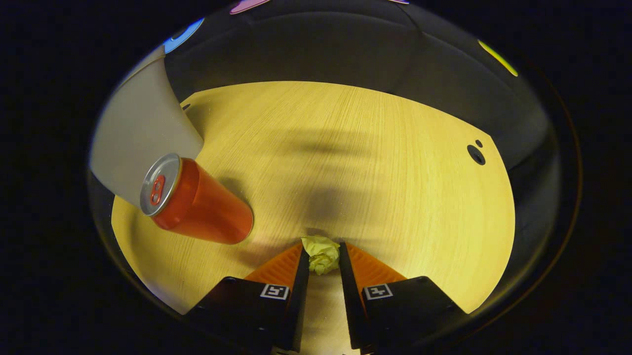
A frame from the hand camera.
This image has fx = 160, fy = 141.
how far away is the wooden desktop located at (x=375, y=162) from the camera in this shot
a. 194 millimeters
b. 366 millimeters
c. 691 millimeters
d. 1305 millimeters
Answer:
a
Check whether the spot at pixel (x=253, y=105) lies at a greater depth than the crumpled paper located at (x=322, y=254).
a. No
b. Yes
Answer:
b
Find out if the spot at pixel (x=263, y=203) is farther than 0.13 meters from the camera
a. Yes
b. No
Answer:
a
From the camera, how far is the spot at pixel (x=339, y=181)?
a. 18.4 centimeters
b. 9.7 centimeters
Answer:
a
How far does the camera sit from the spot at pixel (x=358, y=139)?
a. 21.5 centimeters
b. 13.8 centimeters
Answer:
a
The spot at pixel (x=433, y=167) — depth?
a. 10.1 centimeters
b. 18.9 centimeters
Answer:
b
